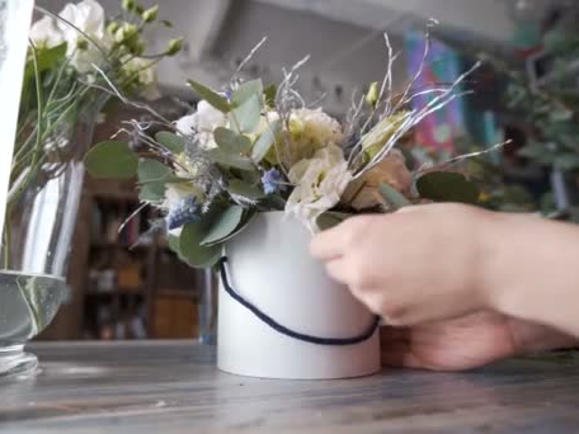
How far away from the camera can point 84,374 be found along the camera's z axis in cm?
52

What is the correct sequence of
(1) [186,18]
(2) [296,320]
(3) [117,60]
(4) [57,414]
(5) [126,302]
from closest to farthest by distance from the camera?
1. (4) [57,414]
2. (2) [296,320]
3. (3) [117,60]
4. (1) [186,18]
5. (5) [126,302]

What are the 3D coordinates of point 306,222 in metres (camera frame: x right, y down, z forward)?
(0.02, 0.01, 0.51)

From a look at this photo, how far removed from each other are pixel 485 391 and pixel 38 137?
495 millimetres

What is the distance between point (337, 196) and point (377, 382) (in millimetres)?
183

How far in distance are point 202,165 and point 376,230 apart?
0.66 feet

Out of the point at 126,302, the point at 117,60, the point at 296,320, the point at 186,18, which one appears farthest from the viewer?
the point at 126,302

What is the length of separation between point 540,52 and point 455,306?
2.08m

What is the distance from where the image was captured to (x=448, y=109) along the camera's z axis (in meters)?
2.40

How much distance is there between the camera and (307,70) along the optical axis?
2.72 metres

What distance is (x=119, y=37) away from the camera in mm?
615

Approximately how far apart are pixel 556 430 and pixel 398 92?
35 cm

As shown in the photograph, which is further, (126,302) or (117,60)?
(126,302)

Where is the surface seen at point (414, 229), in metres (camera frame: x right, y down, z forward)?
(0.08, 0.01, 0.37)

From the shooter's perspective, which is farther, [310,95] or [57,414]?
[310,95]

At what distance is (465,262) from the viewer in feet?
1.20

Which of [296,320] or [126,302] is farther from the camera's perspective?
[126,302]

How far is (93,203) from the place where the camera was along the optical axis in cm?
346

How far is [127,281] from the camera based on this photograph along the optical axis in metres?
3.54

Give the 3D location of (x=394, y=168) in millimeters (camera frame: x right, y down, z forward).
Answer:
(105, -49, 556)

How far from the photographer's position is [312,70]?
9.15ft

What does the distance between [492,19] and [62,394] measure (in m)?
2.58

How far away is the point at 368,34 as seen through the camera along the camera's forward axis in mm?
2594
